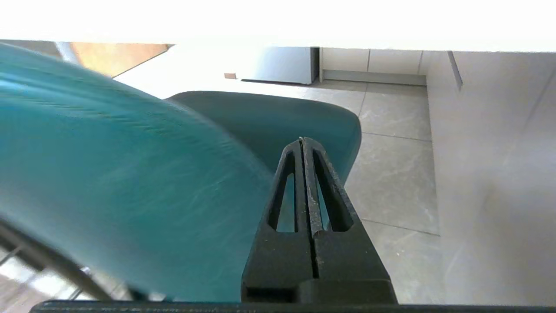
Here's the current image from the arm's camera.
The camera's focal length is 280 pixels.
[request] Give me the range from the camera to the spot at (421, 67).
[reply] 183.3 centimeters
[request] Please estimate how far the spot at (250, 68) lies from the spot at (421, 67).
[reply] 122.2 centimeters
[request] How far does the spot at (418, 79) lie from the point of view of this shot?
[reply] 189.0 centimeters
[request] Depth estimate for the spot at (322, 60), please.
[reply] 206.7 centimeters
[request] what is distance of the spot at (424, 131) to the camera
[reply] 152.2 centimeters
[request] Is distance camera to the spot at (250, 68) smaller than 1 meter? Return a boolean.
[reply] false
